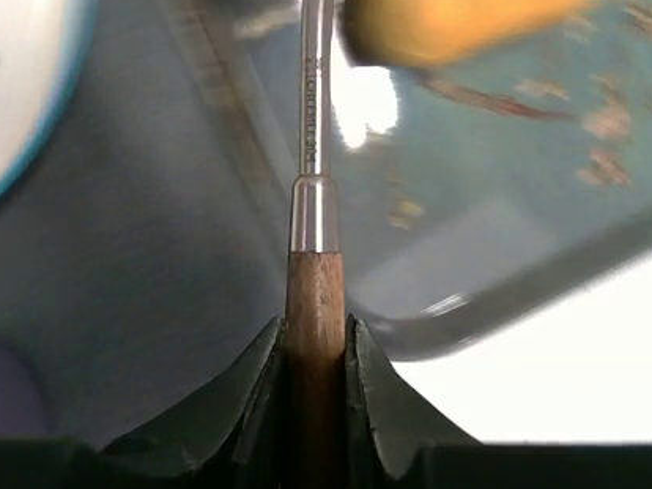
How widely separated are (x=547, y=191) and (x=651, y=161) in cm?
4.6

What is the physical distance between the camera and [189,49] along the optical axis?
7.57 inches

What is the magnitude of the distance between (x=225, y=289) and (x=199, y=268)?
1.1cm

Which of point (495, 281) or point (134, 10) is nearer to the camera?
point (134, 10)

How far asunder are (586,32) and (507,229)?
0.08 meters

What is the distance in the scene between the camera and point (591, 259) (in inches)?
9.39

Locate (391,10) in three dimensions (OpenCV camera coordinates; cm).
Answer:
(1.8, -6.3, 16.8)

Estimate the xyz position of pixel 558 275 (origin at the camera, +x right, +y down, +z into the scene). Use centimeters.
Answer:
(9.1, 1.2, 23.7)

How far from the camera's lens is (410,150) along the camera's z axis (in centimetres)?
21.9

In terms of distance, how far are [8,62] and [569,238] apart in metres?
0.20

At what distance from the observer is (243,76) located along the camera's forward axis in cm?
20.1

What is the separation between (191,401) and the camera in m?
0.09

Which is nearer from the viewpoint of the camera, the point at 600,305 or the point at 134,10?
the point at 134,10

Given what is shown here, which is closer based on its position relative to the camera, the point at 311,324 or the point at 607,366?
the point at 311,324

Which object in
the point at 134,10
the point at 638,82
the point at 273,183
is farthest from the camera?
the point at 638,82

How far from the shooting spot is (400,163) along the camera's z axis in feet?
0.72

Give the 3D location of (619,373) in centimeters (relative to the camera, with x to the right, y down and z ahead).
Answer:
(13.1, 5.7, 26.8)

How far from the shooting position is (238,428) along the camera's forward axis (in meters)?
0.08

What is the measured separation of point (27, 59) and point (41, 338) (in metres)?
0.09

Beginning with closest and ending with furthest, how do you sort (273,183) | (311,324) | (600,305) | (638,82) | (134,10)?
(311,324) < (134,10) < (273,183) < (638,82) < (600,305)

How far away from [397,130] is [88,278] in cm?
11.6

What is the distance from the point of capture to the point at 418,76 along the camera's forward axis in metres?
0.21

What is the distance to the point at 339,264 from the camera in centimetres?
11.8
